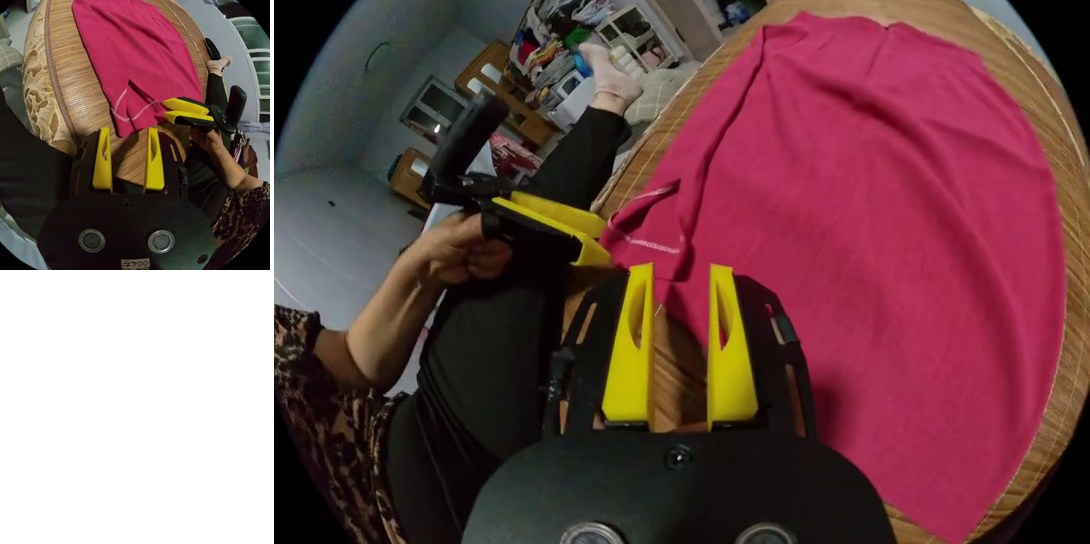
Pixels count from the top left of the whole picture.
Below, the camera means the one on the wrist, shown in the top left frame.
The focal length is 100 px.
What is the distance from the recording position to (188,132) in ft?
1.386

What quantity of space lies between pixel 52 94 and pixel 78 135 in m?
0.114

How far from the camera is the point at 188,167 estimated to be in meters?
0.423

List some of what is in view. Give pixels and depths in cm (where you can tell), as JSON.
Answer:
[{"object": "pink skirt", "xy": [139, 46], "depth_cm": 22.6}, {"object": "bamboo mat", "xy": [74, 75], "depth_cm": 16.2}, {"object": "checked pillow", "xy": [2, 59]}]

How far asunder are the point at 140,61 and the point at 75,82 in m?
0.197

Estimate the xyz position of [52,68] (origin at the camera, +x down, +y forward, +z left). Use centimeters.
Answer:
(-14.9, 12.9, 18.5)

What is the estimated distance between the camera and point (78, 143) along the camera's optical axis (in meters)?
0.185

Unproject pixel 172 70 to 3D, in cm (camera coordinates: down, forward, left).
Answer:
(-25.1, 30.9, -15.1)

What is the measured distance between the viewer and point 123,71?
0.218 metres

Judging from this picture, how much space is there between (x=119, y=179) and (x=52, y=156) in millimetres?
185

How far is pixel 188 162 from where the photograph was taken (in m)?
0.437

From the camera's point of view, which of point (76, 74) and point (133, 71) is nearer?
point (76, 74)

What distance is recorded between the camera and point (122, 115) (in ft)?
0.739

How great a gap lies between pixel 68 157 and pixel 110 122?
12.9cm

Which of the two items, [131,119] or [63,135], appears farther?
[131,119]

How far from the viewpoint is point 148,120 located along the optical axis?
0.915 feet

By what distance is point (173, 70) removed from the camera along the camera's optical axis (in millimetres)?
315
